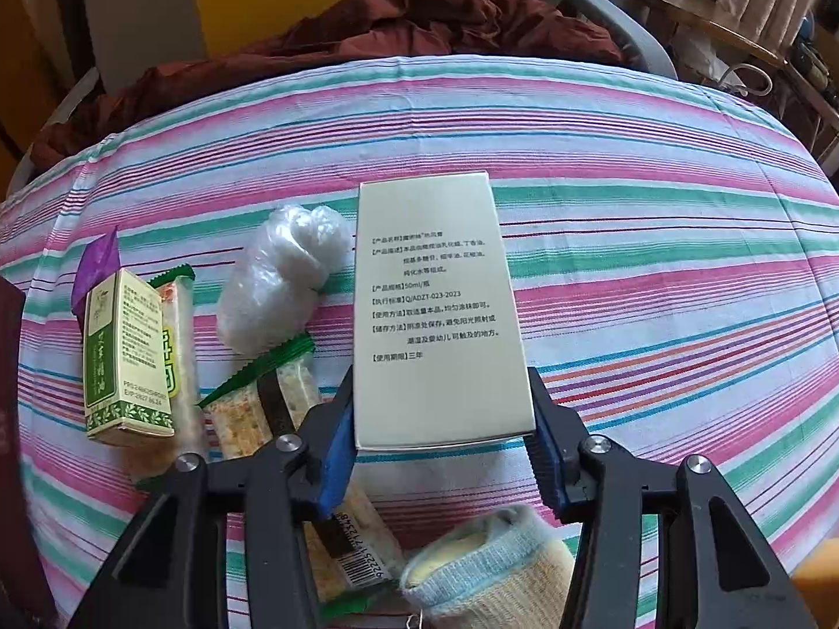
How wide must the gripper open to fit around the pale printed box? I'd say 4.9 cm.
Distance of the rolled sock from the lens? 7.8 cm from the camera.
